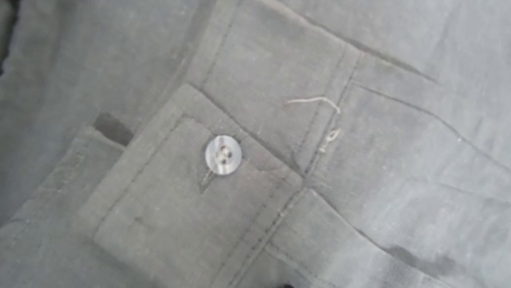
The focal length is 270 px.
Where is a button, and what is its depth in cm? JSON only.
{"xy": [223, 150], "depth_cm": 9.7}
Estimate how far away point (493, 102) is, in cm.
11.2
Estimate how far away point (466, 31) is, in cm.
11.3
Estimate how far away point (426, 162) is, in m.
0.10
